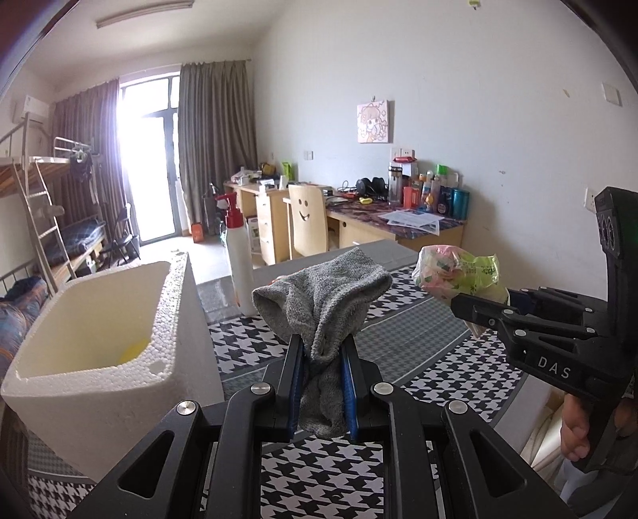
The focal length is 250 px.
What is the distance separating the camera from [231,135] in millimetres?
3063

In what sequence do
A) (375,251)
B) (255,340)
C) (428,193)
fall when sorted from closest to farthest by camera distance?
(255,340) < (375,251) < (428,193)

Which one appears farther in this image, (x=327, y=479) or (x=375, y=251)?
(x=375, y=251)

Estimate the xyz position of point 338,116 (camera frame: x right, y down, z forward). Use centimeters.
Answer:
(13.8, -127.9, 164.0)

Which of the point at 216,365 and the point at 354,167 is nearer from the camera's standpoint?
the point at 216,365

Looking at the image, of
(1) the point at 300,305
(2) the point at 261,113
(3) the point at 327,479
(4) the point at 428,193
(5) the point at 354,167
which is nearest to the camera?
(1) the point at 300,305

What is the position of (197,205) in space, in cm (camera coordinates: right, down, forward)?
(-180.0, -105.6, 314.4)

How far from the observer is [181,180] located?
2922 millimetres

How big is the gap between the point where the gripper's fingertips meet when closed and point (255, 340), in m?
0.24

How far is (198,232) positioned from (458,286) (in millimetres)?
3411

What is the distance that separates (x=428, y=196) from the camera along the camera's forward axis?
1.09 m

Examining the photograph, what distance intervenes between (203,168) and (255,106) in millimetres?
1223

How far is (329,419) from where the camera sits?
0.10 meters

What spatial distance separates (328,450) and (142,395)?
18.5 centimetres

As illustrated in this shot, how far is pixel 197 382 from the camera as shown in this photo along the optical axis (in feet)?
0.42

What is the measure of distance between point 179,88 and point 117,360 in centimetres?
392.7

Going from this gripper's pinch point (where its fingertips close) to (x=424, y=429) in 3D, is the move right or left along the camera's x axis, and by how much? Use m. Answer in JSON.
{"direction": "right", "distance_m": 0.032}

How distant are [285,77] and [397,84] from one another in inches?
67.39

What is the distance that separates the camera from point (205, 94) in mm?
2540

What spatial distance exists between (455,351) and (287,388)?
0.32 metres

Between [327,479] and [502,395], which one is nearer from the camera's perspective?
[327,479]

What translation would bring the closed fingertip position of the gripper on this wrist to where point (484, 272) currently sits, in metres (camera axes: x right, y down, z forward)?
(0.121, -0.039, 0.023)

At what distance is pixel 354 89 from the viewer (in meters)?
1.40

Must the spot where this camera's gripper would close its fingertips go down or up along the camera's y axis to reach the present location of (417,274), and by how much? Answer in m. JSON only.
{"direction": "up", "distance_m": 0.038}

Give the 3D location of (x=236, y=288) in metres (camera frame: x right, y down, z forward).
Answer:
(-0.133, 0.016, 0.372)

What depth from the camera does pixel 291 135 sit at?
7.660 feet

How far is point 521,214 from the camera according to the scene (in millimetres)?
806
